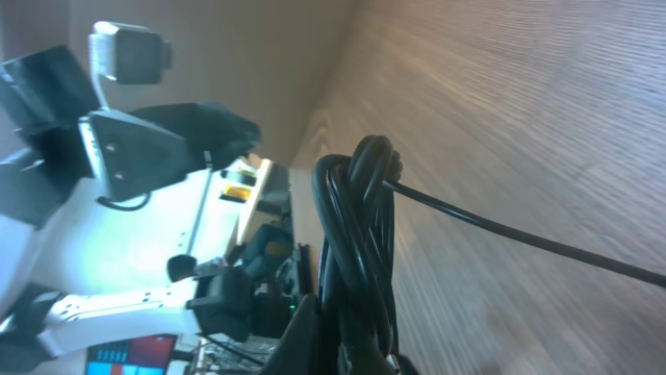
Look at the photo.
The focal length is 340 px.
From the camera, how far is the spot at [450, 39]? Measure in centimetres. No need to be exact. 37
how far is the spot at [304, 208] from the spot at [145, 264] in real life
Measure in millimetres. 2837
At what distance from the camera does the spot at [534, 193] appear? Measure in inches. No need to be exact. 9
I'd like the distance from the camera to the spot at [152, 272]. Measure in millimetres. 3008
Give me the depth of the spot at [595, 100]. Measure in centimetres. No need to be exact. 20
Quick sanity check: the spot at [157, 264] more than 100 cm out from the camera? Yes.
